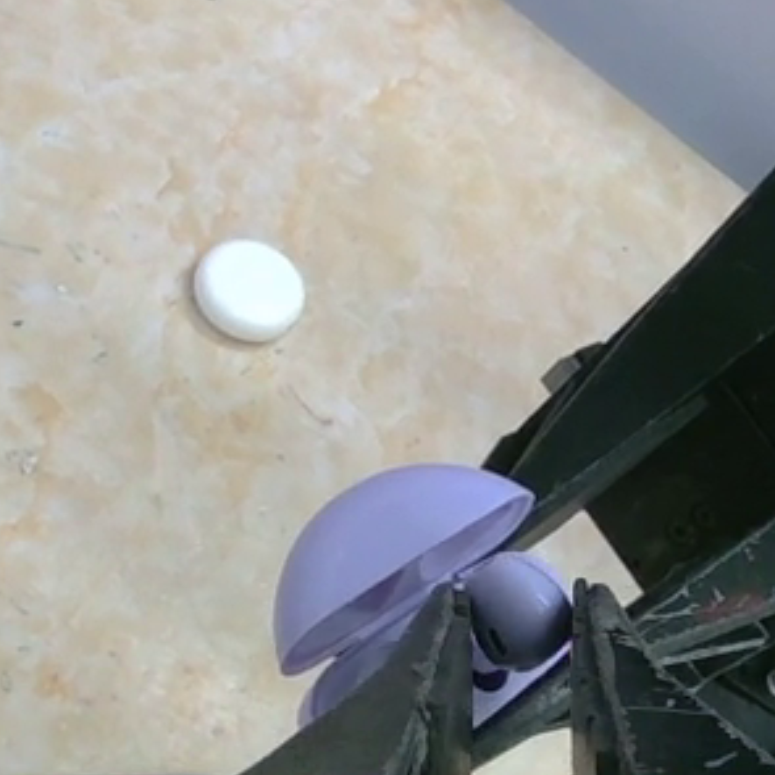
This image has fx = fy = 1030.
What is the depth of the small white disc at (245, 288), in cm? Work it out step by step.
True size ≈ 4.8 cm
Opposite edges: (204, 261), (296, 322)
Size in the image = √((296 − 204)² + (322 − 261)²) = 110 px
Distance = focal length × true size ÷ size in the image = 1030 × 4.8 ÷ 110 = 44.9 cm
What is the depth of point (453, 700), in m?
0.108
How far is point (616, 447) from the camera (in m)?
0.179
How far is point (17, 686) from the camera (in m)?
0.362
